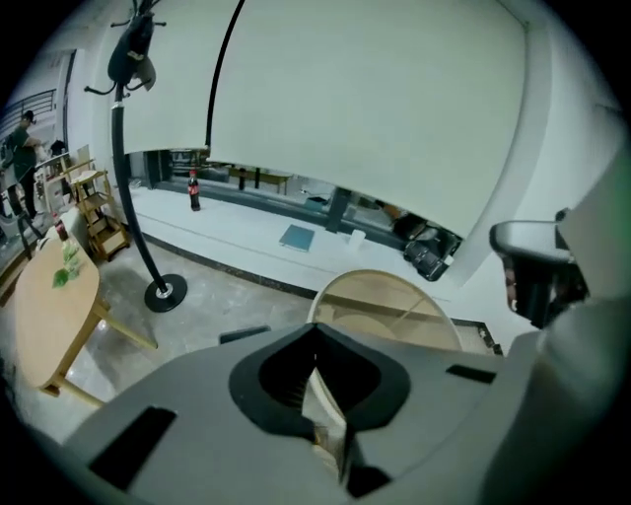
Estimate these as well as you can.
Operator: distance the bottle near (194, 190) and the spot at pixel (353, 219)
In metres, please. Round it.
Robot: about 1.09 metres
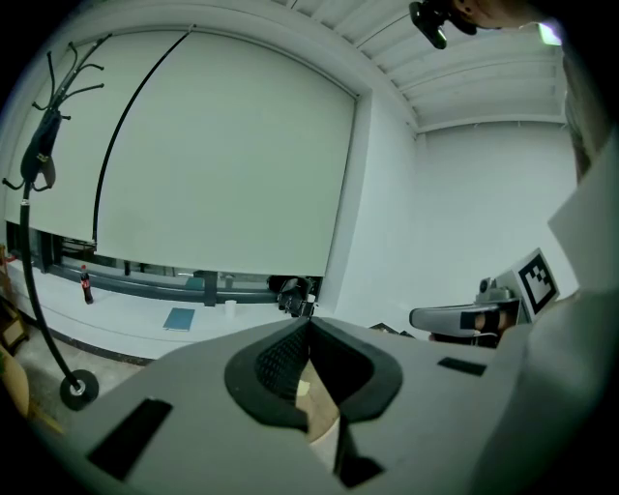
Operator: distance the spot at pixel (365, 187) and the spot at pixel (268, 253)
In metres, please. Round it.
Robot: about 0.91 metres
